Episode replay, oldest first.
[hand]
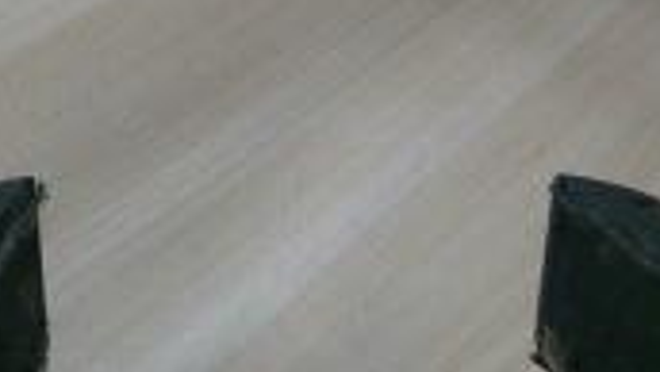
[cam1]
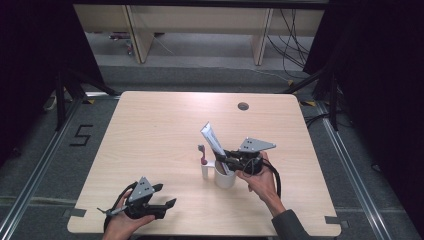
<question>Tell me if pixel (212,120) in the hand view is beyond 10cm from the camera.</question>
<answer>yes</answer>
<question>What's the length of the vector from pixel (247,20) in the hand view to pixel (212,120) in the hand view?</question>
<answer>3.1cm</answer>
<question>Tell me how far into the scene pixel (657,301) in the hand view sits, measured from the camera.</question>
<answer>7.7cm</answer>
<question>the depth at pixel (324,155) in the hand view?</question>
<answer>17.0cm</answer>
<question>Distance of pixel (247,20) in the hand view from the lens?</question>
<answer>18.9cm</answer>
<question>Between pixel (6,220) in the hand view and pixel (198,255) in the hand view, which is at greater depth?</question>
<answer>pixel (198,255) in the hand view</answer>
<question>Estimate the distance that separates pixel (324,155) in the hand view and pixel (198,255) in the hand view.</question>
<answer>3.5cm</answer>
